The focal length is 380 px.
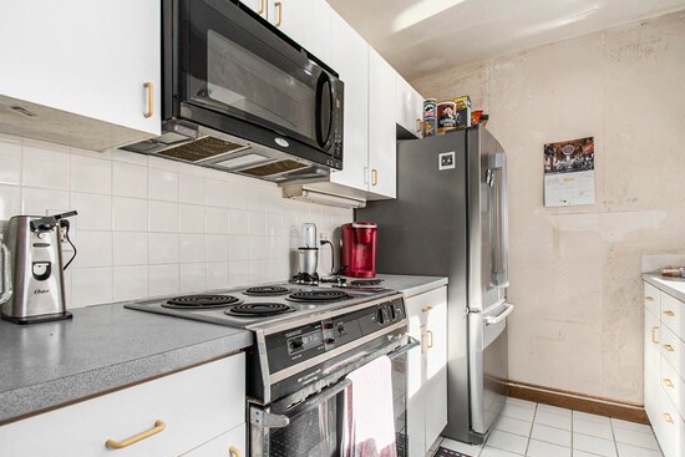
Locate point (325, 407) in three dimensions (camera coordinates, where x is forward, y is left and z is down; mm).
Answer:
(1137, 48, 526)

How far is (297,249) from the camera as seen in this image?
2.08 m

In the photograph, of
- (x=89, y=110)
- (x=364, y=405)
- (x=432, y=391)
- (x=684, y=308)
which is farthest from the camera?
(x=432, y=391)

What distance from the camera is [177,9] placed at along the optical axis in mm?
1067

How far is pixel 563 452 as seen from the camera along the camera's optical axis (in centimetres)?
204

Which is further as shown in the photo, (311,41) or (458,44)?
(458,44)

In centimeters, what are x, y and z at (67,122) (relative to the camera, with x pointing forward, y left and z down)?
(99, 70, -27)

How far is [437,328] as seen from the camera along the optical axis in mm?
2031

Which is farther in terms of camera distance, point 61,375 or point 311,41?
point 311,41

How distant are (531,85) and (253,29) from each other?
2.26 metres

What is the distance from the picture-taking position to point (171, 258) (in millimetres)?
1472

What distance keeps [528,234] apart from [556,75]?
1142 millimetres

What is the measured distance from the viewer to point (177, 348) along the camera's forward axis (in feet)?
2.50

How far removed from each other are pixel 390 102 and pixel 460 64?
3.56 feet

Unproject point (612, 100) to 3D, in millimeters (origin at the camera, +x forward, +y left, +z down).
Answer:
(2480, -1778, -846)

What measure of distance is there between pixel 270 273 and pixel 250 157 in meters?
0.65

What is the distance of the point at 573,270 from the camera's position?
2579mm

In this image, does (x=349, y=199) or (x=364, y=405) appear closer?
(x=364, y=405)

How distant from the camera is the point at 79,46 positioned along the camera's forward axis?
909mm

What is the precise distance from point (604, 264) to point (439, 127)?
1407 mm

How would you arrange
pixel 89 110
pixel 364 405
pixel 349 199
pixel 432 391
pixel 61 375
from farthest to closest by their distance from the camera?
pixel 349 199, pixel 432 391, pixel 364 405, pixel 89 110, pixel 61 375

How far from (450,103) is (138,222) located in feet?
6.51

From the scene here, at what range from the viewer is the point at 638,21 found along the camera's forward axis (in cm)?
240
